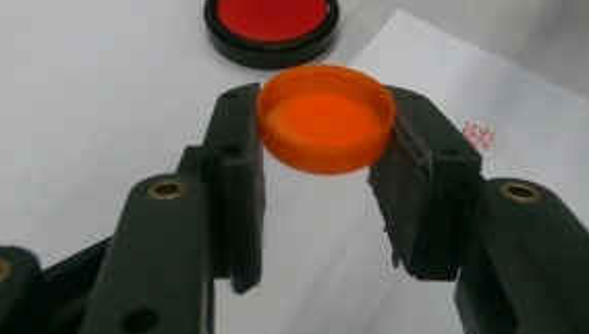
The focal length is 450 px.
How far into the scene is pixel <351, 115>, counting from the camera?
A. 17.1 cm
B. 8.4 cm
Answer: B. 8.4 cm
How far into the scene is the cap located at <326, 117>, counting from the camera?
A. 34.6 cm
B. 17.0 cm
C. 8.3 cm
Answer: C. 8.3 cm
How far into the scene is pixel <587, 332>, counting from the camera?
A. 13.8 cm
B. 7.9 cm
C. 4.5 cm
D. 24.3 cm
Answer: C. 4.5 cm
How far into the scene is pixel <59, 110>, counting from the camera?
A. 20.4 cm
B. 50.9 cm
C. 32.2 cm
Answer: A. 20.4 cm
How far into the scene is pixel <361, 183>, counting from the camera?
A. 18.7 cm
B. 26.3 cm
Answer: A. 18.7 cm
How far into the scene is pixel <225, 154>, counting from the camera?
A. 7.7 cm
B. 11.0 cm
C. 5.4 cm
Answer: A. 7.7 cm
